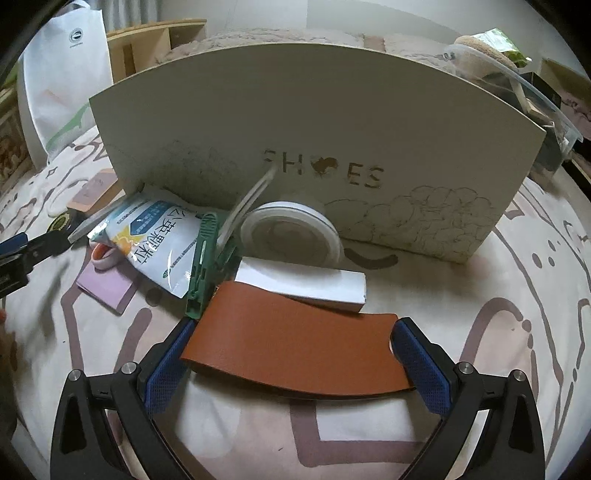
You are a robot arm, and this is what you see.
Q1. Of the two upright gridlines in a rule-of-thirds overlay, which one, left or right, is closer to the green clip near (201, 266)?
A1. left

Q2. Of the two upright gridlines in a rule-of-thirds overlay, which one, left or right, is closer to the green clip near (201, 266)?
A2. left

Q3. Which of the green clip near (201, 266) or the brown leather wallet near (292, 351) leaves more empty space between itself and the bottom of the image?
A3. the green clip

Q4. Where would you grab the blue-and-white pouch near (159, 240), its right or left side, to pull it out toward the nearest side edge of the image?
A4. left

